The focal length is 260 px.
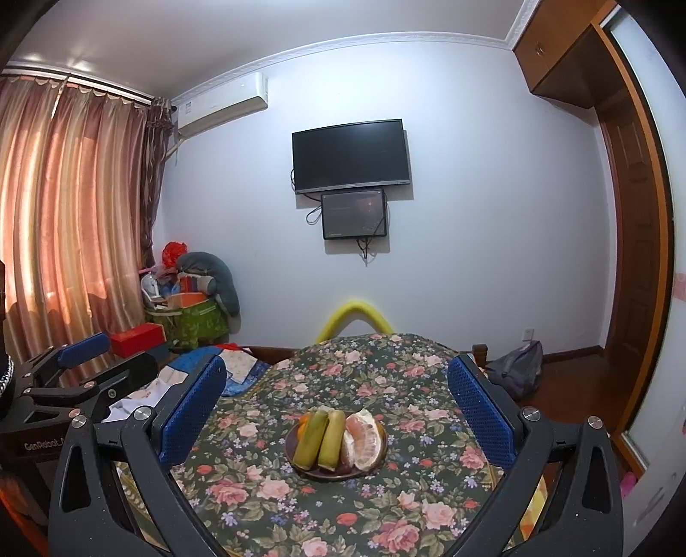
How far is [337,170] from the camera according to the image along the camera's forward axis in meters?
1.53

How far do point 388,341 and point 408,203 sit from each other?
99.3 cm

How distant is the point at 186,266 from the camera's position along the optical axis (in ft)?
5.80

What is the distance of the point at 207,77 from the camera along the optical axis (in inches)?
61.20

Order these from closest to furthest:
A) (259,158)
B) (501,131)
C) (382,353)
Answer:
(382,353) < (501,131) < (259,158)

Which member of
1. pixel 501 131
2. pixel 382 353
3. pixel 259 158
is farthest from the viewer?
pixel 259 158

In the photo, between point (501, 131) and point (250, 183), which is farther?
point (250, 183)

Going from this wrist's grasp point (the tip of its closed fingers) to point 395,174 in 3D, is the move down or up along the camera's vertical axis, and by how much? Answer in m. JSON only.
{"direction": "up", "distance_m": 0.689}

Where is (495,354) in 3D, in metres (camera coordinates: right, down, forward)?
(1.135, 0.495, 1.583)

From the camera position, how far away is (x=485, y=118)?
51.37 inches

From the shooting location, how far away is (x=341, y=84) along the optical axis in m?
1.48

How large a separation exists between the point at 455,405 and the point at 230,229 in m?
1.82

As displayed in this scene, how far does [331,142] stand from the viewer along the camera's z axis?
1.50 metres

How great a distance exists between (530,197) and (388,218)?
1009 mm

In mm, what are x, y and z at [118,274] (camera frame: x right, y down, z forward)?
(-1538, -65, 1426)

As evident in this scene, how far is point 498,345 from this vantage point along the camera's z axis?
1567mm

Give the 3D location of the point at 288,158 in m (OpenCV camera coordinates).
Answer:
(-0.317, -0.858, 1.658)

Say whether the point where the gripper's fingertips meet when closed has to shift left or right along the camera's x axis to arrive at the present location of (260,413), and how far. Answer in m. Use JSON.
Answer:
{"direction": "left", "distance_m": 0.173}

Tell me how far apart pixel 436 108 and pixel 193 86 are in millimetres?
2026

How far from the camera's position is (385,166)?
1.46 m

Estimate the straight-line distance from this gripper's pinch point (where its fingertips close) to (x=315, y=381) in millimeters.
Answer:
694

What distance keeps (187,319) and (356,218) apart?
1.26 metres

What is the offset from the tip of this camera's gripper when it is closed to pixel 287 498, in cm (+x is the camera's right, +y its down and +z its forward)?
(-7.6, 29.5, 17.8)

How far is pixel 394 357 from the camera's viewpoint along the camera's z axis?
0.81 meters

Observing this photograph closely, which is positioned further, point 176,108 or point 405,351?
point 176,108

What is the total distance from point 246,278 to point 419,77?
1923mm

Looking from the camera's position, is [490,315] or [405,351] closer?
[405,351]
